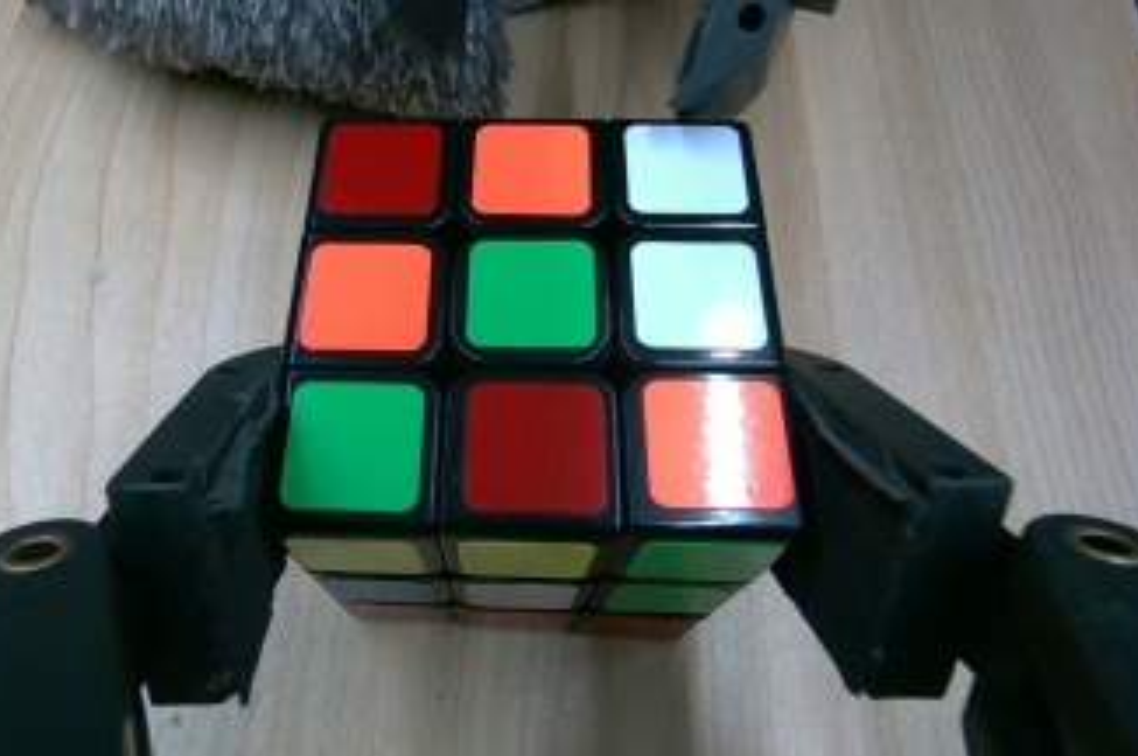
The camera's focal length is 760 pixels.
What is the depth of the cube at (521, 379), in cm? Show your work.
Real span ≈ 4.9 cm
Endpoints: (285, 379), (779, 379)
Span in pixels = 779 - 285 = 494 px
Depth = focal length × real span / span in pixels = 760 × 4.9 / 494 = 7.5 cm
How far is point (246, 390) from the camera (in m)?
0.075
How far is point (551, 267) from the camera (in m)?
0.080
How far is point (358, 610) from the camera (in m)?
0.117
